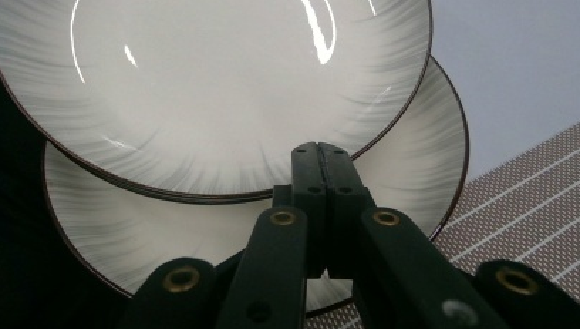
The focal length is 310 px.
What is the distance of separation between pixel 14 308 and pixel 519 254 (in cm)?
27.5

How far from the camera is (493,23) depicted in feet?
0.735

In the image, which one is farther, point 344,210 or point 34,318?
point 34,318

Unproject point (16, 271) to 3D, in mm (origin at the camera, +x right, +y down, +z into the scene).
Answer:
(-172, 67, 194)

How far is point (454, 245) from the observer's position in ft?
0.442

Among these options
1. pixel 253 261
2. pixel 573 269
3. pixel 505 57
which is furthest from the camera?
pixel 505 57

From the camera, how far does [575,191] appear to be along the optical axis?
150mm

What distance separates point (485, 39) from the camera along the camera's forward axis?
8.44 inches

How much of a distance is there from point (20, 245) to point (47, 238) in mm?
14

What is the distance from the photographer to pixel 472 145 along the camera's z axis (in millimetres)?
165

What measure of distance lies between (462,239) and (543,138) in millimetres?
85

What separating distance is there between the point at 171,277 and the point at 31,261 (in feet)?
0.681

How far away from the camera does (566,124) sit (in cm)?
17.3

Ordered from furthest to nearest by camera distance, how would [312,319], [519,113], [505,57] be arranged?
[505,57] → [519,113] → [312,319]

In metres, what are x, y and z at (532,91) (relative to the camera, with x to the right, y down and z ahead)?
(0.149, -0.045, 0.187)

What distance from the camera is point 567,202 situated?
5.78 inches

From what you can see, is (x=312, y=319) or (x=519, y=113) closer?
(x=312, y=319)

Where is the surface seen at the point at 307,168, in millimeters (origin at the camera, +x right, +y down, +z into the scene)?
(5, 1, 93)

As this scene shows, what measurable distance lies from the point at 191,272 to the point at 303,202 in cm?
3.3

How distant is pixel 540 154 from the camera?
0.533 feet

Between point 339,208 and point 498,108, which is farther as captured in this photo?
point 498,108

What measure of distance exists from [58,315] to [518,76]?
329 millimetres

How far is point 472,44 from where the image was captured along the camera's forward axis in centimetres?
21.0
